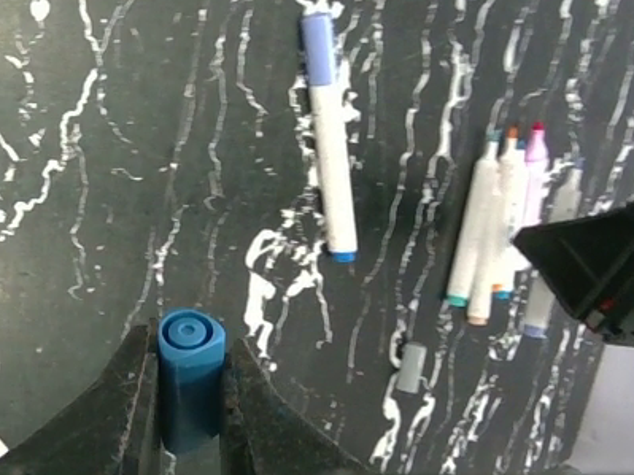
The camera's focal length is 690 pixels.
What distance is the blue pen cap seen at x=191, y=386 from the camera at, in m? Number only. 0.118
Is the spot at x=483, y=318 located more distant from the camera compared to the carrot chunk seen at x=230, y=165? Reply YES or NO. not in this picture
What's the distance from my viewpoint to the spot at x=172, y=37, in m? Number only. 0.255
